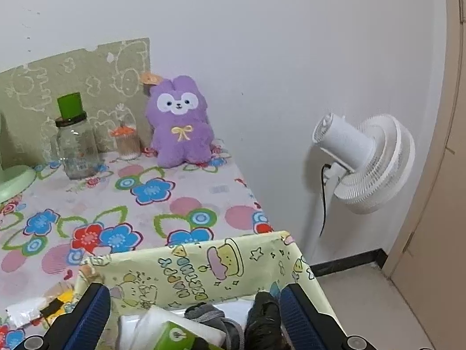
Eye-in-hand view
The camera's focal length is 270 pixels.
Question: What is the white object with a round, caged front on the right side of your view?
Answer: It is an electric fan.

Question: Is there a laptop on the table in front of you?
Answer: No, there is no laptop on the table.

Question: Does the purple plush bunny at column 181, row 125 stretch wider than 20 centimeters? Return a boolean.
Answer: False

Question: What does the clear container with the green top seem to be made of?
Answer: Glass or clear plastic

Question: i need the depth for the purple plush bunny at column 181, row 125
Give it in centimeters.
Answer: 55

